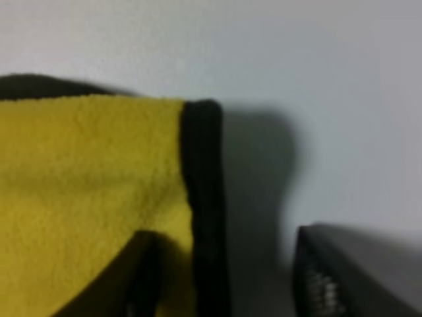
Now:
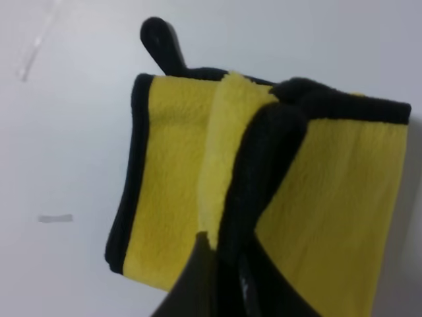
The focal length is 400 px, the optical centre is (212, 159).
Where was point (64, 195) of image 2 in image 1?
out of view
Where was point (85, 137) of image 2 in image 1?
out of view
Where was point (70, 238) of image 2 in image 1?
out of view
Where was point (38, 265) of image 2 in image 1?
out of view
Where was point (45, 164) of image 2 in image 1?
out of view
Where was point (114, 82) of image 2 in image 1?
out of view
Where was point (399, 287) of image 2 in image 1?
out of view
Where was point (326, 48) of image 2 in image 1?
out of view
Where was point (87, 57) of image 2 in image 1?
out of view
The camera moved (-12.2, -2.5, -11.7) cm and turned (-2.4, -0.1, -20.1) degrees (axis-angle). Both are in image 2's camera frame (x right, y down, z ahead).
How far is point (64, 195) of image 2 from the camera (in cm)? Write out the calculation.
Same point in image 1: out of view, so can't triangulate
Depth ≈ 27.7 cm
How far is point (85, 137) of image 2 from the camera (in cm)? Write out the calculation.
Same point in image 1: out of view, so can't triangulate
Depth ≈ 27.1 cm
